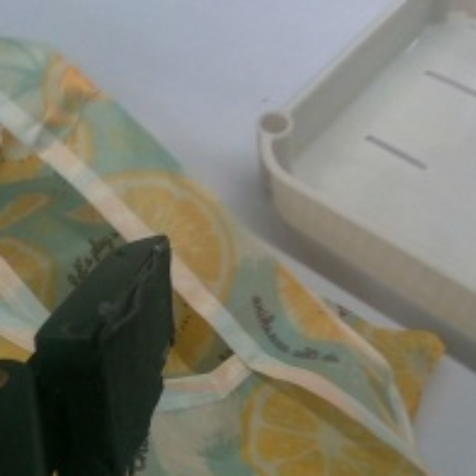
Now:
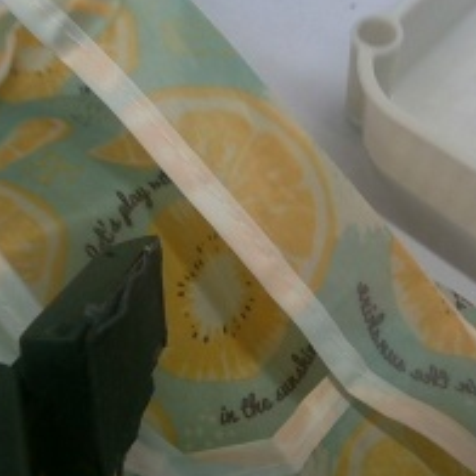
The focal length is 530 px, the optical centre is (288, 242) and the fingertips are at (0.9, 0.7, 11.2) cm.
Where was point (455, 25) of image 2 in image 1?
[339, 113]
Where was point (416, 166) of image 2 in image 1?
[308, 216]
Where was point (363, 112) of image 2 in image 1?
[270, 180]
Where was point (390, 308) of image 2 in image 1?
[278, 311]
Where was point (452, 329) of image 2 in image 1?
[323, 323]
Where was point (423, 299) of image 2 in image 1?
[302, 304]
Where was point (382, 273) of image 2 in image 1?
[271, 288]
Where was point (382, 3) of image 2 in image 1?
[277, 102]
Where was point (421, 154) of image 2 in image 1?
[309, 207]
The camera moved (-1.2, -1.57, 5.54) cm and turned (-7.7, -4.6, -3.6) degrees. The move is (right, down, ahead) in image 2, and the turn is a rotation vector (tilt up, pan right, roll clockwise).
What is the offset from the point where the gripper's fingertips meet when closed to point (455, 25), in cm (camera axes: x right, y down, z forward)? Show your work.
Same point in image 1: (339, 113)
Lens distortion: small
With the camera's turn undone = (339, 113) rotated by (7.7, 4.6, 3.6) degrees = (396, 38)
Disparity in x = 396 − 455 = -59 px
Pixels from centre = 396 − 288 = 108 px
Depth = (focal length × move right − pixels from centre × move ahead) / disparity = (530 × (-1.2) − 108 × 5.54) / (-59) = (-636 − 598.32) / (-59) = -1234.32 / (-59) = 20.9 cm
Right of the camera = (x − centre x) × depth / focal length = (455 − 288) × 20.9 / 530 = 6.6 cm
Down from the camera = (y − centre y) × depth / focal length = (25 − 242) × 20.9 / 530 = -8.6 cm
Offset = (right, down, depth) − fingertips = (6.6, -8.6, 20.9) − (0.9, 0.7, 11.2) = (5.7, -9.3, 9.7) cm
Between the fingers? no
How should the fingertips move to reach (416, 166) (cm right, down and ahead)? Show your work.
Same point in image 1: (308, 216)
Lens distortion: small
With the camera's turn undone = (308, 216) rotated by (7.7, 4.6, 3.6) degrees = (355, 146)
Disparity in x = 355 − 416 = -61 px
Pixels from centre = 355 − 288 = 67 px
Depth = (focal length × move right − pixels from centre × move ahead) / disparity = (530 × (-1.2) − 67 × 5.54) / (-61) = (-636 − 371.18) / (-61) = -1007.18 / (-61) = 16.5 cm
Right of the camera = (x − centre x) × depth / focal length = (416 − 288) × 16.5 / 530 = 4.0 cm
Down from the camera = (y − centre y) × depth / focal length = (166 − 242) × 16.5 / 530 = -2.4 cm
Offset = (right, down, depth) − fingertips = (4.0, -2.4, 16.5) − (0.9, 0.7, 11.2) = (3.1, -3.1, 5.3) cm
Between the fingers? no
